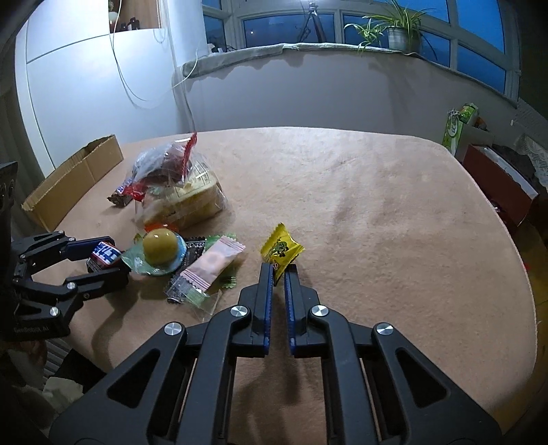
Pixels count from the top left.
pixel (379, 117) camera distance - 25.7 inches
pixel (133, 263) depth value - 5.0 inches
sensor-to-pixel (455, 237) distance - 5.6 inches
